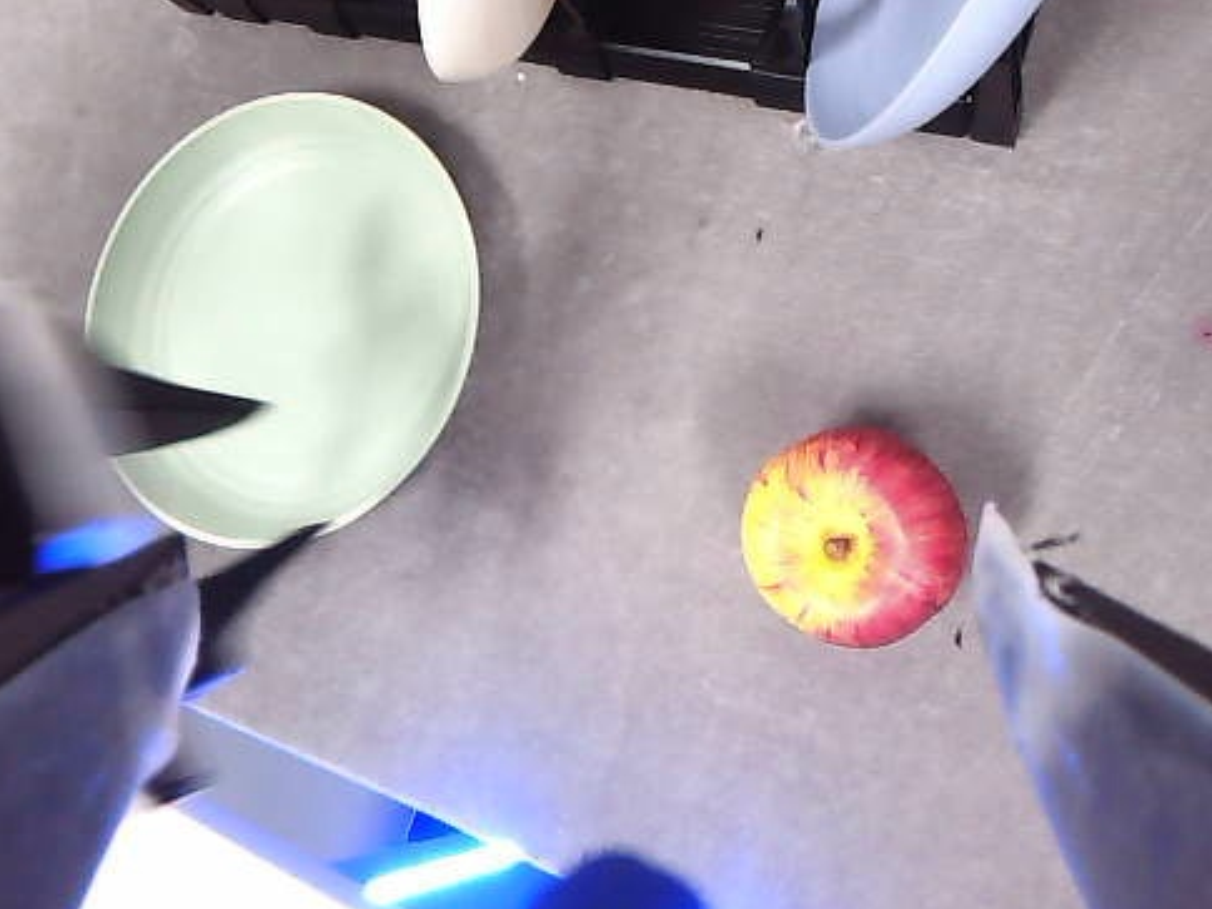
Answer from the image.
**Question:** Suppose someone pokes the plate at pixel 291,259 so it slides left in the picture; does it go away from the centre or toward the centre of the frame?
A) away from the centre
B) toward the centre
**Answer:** A

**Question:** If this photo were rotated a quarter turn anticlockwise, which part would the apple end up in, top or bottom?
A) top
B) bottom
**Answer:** A

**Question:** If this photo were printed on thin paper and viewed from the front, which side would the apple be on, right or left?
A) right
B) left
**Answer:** A

